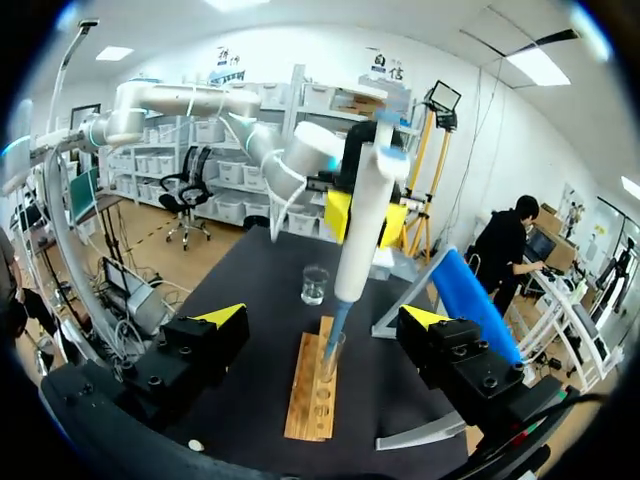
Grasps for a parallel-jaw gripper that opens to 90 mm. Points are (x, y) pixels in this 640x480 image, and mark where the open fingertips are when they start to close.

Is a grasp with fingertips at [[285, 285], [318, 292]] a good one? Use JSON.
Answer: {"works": false, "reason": "finger_hits_object"}

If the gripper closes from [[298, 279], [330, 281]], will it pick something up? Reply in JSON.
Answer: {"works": true}

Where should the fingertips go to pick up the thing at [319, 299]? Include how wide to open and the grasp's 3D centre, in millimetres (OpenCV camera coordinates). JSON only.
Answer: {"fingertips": [[298, 280], [330, 286]], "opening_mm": 84, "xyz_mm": [-25, 128, 526]}

